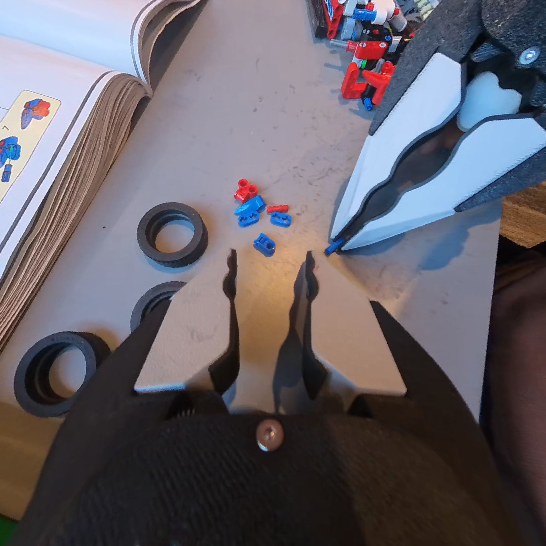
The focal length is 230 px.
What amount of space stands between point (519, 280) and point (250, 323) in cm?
22.4

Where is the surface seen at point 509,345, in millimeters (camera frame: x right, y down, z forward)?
(168, 52, 165)

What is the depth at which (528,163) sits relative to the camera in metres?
0.10

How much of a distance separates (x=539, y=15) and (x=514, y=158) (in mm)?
50

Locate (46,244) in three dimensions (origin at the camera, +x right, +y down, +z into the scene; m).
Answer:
(-0.144, -0.018, 0.145)

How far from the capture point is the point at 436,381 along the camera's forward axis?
0.06m

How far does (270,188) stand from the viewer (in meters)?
0.18

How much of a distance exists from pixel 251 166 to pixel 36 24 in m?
0.19

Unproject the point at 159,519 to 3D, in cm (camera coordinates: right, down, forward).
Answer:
(-1.9, 4.2, 3.9)

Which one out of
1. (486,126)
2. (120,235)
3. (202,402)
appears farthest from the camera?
(120,235)

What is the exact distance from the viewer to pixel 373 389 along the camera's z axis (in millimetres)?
63

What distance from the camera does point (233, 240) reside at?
0.16 metres

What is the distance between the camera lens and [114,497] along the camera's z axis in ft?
0.14

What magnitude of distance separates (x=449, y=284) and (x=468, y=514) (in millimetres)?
154

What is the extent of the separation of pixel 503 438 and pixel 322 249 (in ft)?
0.54

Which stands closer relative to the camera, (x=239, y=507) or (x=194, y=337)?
(x=239, y=507)

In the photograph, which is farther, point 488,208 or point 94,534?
point 488,208

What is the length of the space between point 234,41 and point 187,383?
0.962 ft

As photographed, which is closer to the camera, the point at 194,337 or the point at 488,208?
the point at 194,337

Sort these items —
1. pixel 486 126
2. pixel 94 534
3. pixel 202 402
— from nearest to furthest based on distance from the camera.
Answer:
pixel 94 534 → pixel 202 402 → pixel 486 126

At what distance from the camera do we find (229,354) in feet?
0.23

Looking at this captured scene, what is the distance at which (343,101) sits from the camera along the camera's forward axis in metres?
0.20

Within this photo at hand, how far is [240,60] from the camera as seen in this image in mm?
212
